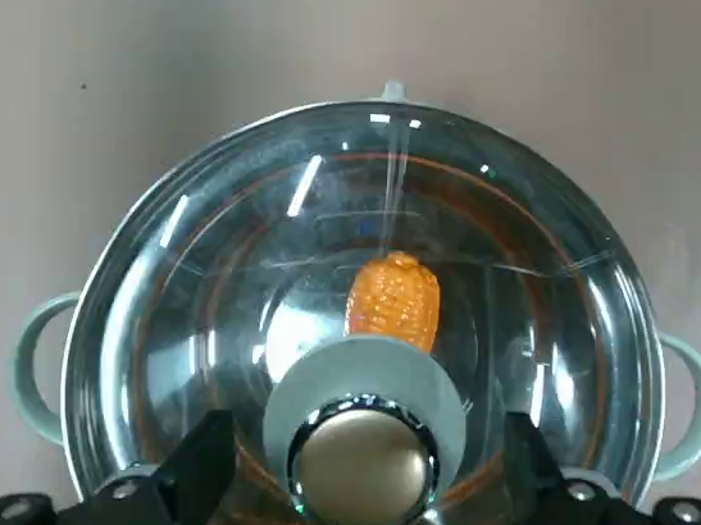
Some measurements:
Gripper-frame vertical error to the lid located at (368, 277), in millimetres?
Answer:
It's 30 millimetres up.
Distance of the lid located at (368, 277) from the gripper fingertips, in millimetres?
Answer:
I estimate 108 millimetres.
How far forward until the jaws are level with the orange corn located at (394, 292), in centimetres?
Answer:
I'd say 9.9 centimetres.
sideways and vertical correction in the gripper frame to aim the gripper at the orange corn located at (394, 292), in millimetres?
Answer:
Shift 5 millimetres right and 23 millimetres up.
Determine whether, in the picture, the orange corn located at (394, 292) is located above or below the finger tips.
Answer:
The orange corn located at (394, 292) appears above the finger tips in the picture.
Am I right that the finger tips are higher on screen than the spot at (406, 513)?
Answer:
Yes.
